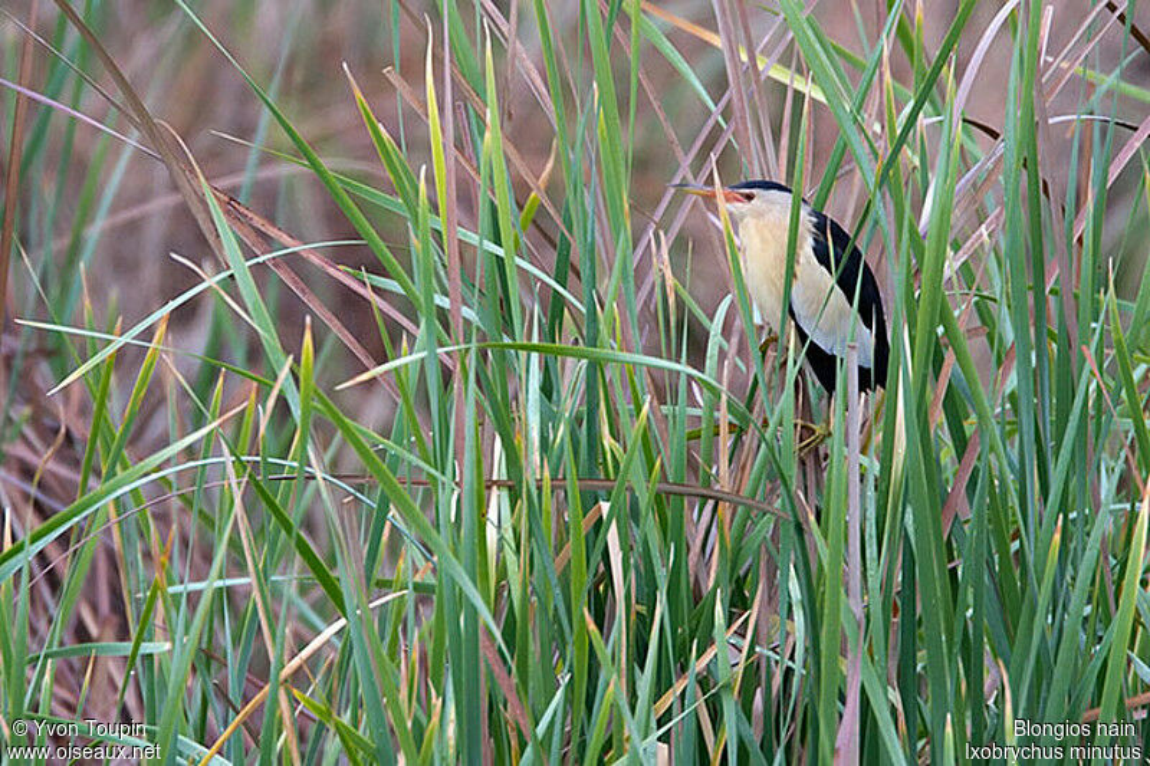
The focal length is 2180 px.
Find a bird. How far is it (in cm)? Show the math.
Location: (811, 283)
Edges: (736, 186), (886, 381)
Apparent span = √((886 - 736)² + (381 - 186)²) = 246 px
Real span ≈ 19.0 cm
Depth = focal length · real span / apparent span = 2180 · 19.0 / 246 = 168.4 cm
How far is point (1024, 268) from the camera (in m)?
1.298
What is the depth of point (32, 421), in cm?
209.0
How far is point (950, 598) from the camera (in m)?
1.298
